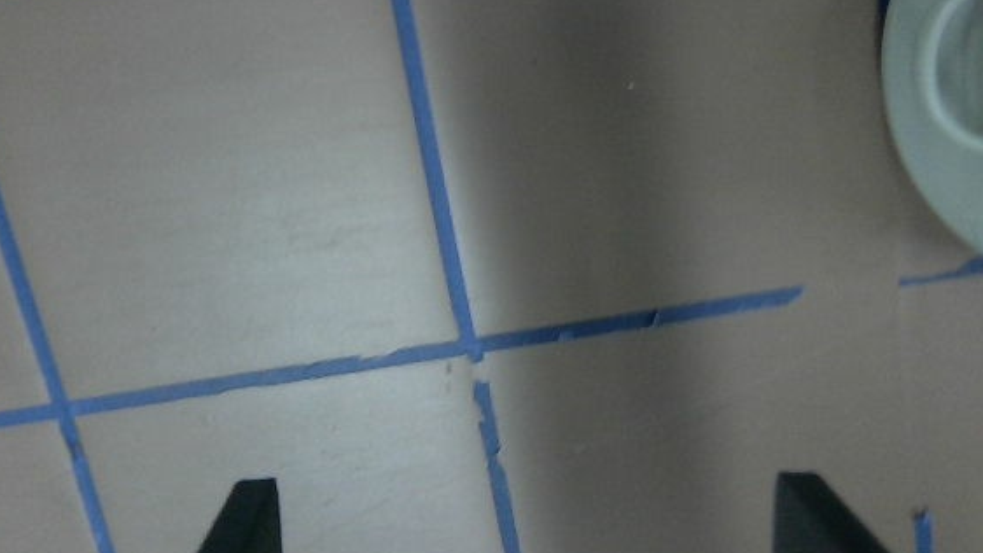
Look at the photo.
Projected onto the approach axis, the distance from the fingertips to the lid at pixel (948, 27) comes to 225 mm.
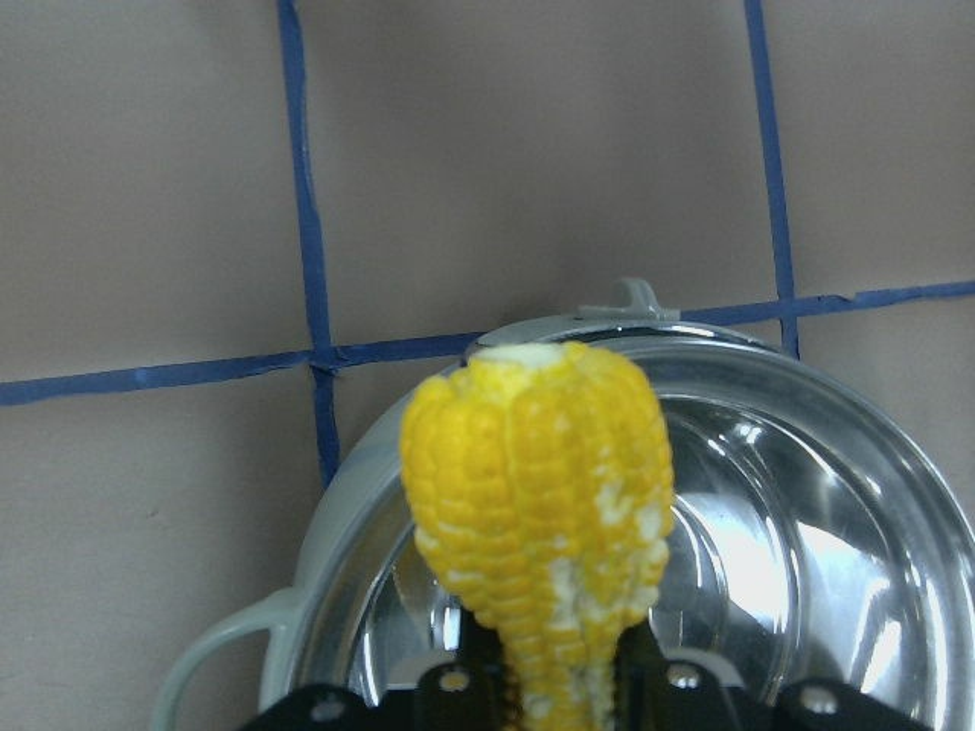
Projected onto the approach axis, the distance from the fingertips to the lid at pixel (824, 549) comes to 105 mm.
